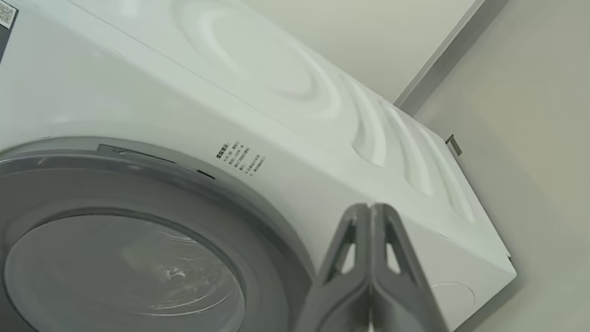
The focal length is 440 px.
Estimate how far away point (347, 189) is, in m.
0.513
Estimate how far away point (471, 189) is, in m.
0.782
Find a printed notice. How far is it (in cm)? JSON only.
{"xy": [237, 154], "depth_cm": 47.0}
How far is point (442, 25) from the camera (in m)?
1.039
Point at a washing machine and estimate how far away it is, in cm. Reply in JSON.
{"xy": [99, 154], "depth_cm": 43.4}
